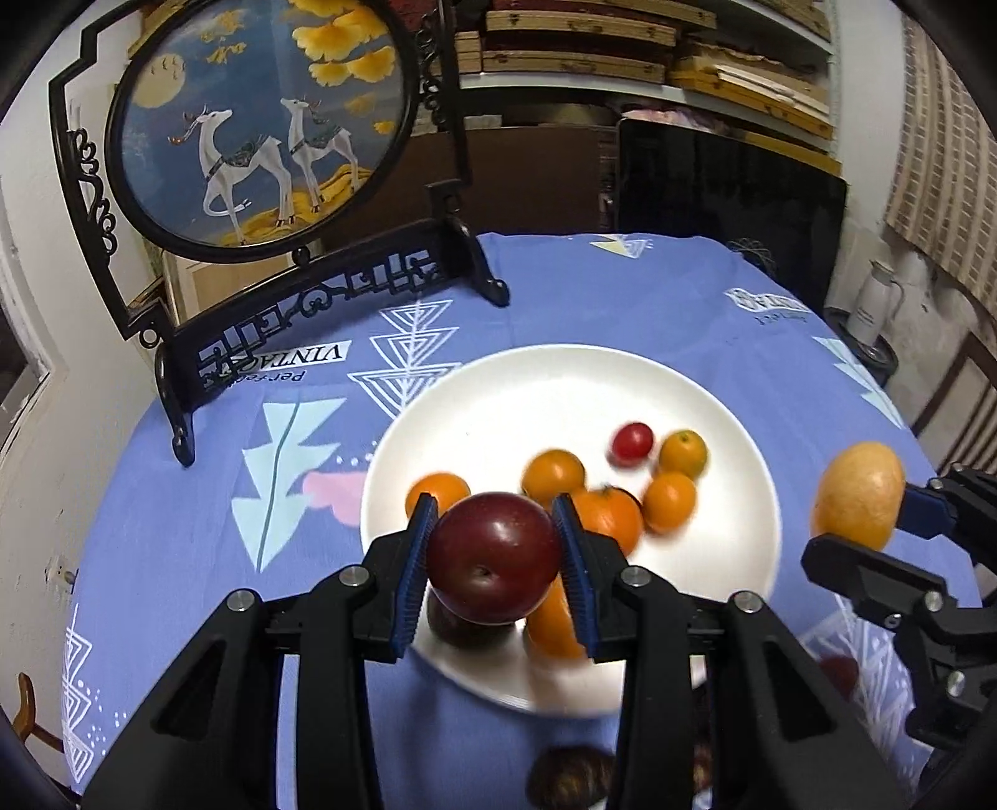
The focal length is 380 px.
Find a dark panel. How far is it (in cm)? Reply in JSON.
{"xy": [729, 200], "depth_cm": 86.6}
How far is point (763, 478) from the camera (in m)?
0.20
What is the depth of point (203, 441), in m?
0.29
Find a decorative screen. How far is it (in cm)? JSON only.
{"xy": [262, 119], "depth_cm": 21.5}
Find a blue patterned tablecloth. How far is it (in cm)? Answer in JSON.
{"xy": [655, 300], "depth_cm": 40.3}
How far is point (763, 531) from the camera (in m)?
0.18
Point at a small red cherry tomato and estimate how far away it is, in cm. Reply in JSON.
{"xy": [633, 441], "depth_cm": 23.4}
